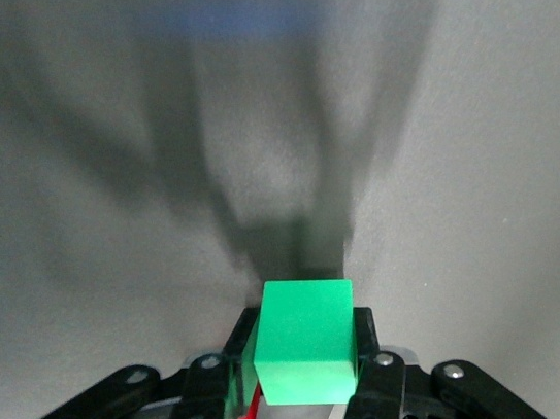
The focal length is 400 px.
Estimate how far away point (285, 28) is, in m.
0.115
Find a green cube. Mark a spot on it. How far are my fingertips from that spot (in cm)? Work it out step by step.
Where the fingertips would meet: at (308, 347), depth ≈ 16.4 cm
Green cube: at (305, 357), depth ≈ 13.2 cm
Ahead = object depth − fingertip depth = 13.2 − 16.4 = -3.2 cm
Right of the fingertips ≈ 0.1 cm
Down from the fingertips ≈ -0.9 cm
Total distance = √(ahead² + right² + down²) = √((-3.2)² + 0.1² + (-0.9)²) = 3.3 cm
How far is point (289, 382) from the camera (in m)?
0.137
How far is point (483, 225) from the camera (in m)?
0.171
